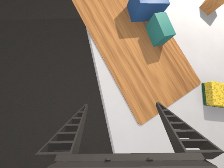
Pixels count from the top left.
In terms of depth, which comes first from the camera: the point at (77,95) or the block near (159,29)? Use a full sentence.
Measured from the camera, the closer of the point at (77,95) and the block near (159,29) is the block near (159,29).
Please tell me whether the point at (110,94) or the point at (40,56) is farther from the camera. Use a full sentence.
Depth comparison of the point at (110,94) and the point at (40,56): the farther is the point at (40,56).
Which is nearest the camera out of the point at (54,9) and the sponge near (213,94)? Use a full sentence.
Of the point at (54,9) and the sponge near (213,94), the shallower in depth is the sponge near (213,94).
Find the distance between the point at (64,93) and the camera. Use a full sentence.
The distance from the camera to the point at (64,93) comes out to 104.4 cm.
